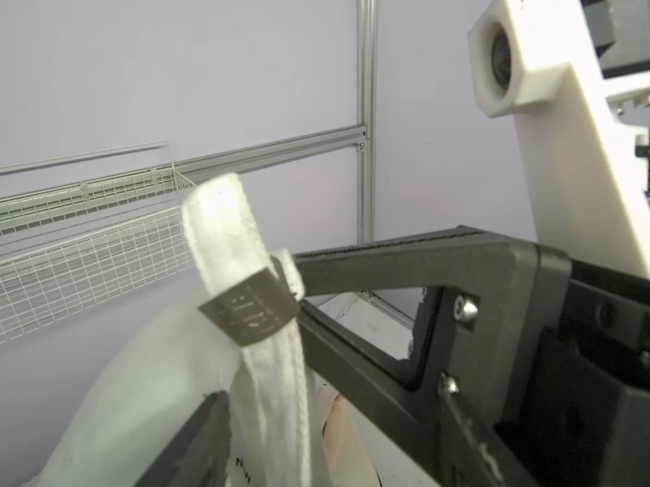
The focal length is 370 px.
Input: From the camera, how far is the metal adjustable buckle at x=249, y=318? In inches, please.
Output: Estimated at 3.6 inches.
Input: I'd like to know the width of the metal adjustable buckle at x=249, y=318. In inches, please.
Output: I'd estimate 0.7 inches.
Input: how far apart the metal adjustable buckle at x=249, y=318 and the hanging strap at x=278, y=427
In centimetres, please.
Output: About 2.7 centimetres, straight-line.
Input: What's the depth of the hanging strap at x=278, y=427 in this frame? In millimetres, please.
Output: I'd estimate 92 millimetres.
